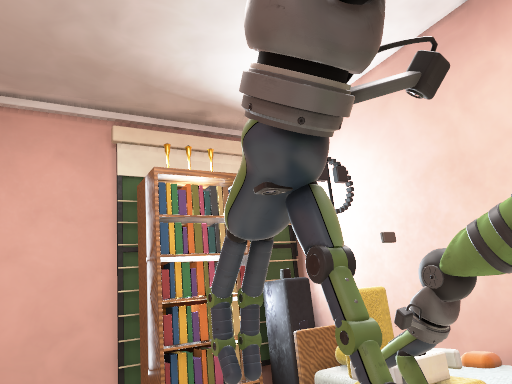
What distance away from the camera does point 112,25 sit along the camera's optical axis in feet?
8.929

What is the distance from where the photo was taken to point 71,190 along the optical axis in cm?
349.3

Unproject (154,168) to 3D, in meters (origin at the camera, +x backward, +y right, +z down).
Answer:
(-3.223, -0.826, -0.191)

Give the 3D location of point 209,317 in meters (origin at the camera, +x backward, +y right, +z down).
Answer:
(-3.158, -0.371, 1.000)

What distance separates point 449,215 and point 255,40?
9.897ft

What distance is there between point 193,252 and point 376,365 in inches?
123.46

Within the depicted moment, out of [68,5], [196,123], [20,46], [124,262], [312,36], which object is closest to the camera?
[312,36]

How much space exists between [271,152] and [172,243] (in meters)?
3.065

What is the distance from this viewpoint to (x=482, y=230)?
1.680ft

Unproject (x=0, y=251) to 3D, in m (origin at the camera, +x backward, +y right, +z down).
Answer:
(-3.104, -2.002, 0.466)

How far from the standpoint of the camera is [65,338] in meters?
3.160

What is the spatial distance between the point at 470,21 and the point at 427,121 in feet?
2.414

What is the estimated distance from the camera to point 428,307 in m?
0.569

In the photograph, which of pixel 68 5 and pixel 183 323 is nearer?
pixel 68 5

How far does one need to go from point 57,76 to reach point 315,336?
3.005m

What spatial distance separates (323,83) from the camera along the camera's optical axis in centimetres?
20.2

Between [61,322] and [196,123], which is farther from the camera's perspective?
[196,123]

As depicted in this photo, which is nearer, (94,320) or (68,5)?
(68,5)

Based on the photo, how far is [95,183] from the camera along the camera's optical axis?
11.853 feet

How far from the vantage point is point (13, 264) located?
3123 millimetres

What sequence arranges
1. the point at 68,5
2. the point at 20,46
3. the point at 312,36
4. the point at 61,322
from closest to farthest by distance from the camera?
the point at 312,36, the point at 68,5, the point at 20,46, the point at 61,322

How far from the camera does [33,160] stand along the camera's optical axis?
134.10 inches

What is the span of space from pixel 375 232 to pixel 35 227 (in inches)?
113.02
